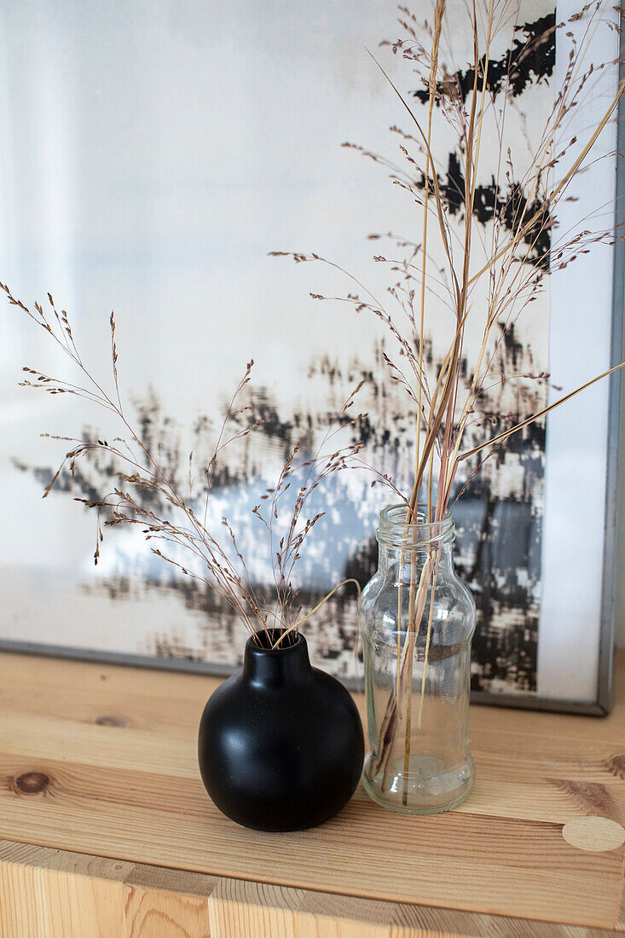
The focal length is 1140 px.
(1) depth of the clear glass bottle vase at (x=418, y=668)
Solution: Approx. 66.0 cm.
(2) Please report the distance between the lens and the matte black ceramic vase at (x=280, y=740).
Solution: Approx. 62.3 cm.
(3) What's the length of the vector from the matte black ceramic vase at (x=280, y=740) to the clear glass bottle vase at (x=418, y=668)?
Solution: Approx. 9.2 cm.
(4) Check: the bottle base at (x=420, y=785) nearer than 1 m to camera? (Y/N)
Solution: Y.
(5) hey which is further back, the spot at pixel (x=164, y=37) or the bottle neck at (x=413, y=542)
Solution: The spot at pixel (x=164, y=37).
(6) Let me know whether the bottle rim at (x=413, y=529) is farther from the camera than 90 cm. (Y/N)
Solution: N.
